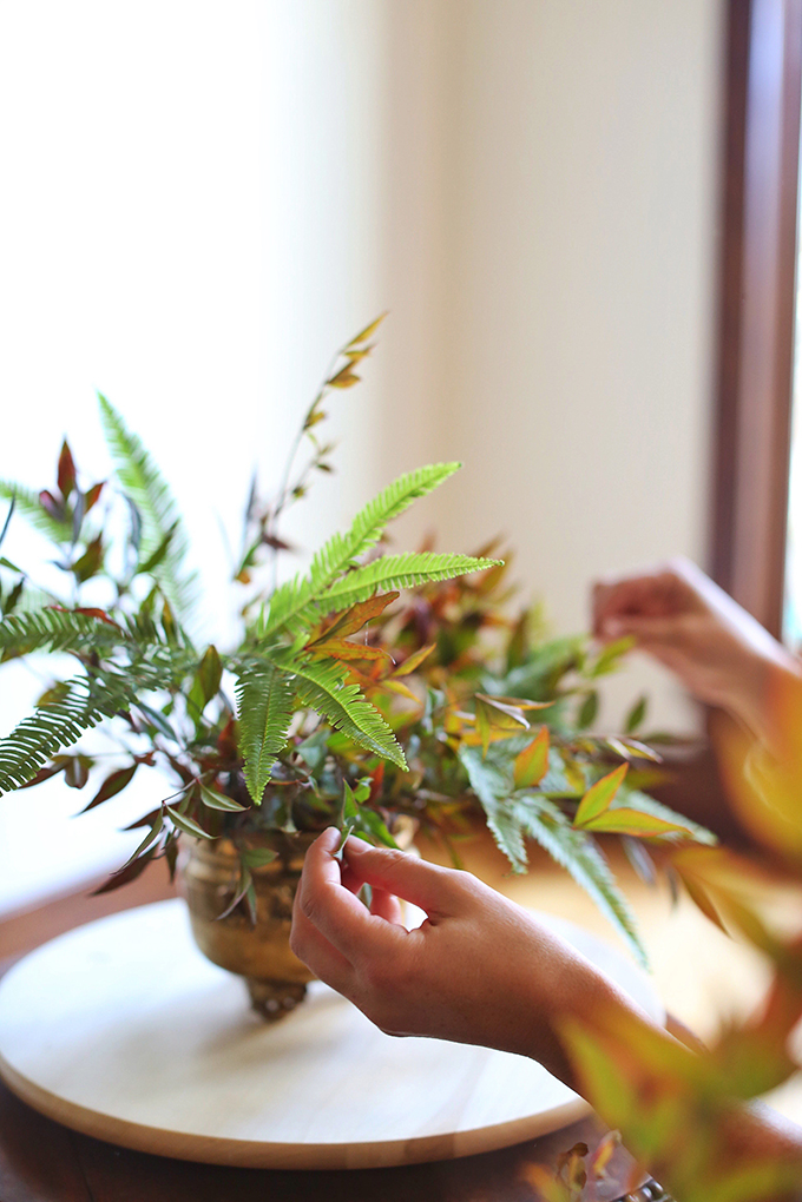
How long is the nandina leaf at (631,824), measured along its longest visible side?
[a] 10 cm
[b] 6 cm
Answer: [b]
I want to know how far the footed brass vase at (238,928) is from the camera.
[a] 79 cm
[b] 19 cm
[c] 38 cm
Answer: [a]
Looking at this photo, what's the depth of the green fern frond at (150,508)?
[a] 148 cm
[b] 87 cm
Answer: [b]
